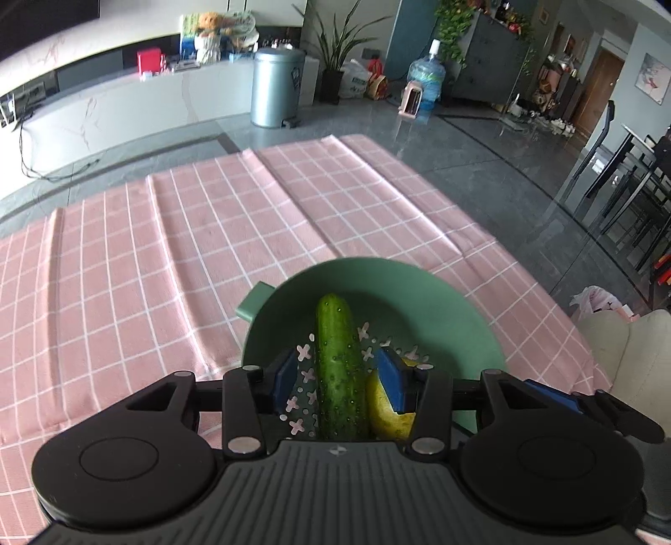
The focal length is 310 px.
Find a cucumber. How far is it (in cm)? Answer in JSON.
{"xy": [341, 369], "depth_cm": 21.8}
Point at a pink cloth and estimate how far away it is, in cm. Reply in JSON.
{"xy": [168, 250], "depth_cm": 32.6}
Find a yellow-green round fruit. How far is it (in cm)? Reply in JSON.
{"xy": [388, 424], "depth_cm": 21.0}
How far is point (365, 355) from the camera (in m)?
0.292
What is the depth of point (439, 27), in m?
1.859
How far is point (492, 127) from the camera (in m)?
2.325
